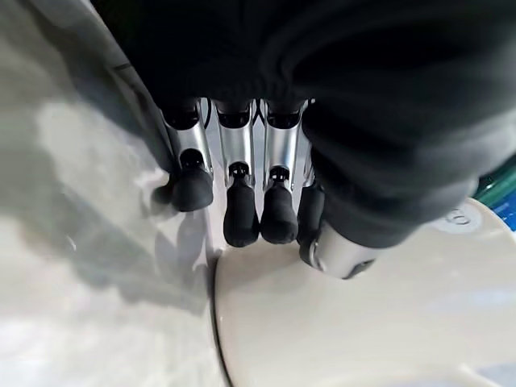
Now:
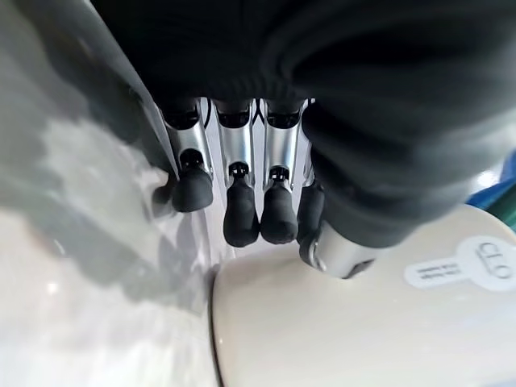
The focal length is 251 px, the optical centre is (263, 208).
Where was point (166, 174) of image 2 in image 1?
on the gripper
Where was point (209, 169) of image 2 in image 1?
on the gripper
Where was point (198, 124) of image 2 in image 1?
on the gripper
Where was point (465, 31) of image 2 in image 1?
on the gripper
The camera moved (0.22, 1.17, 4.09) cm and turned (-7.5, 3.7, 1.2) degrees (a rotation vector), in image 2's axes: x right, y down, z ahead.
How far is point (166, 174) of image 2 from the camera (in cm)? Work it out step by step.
In image 1: it moves with the camera, so can't triangulate
Depth by eye ≈ 12.5 cm
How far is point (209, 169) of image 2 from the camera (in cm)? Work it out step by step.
In image 1: it moves with the camera, so can't triangulate
Depth by eye ≈ 13.4 cm
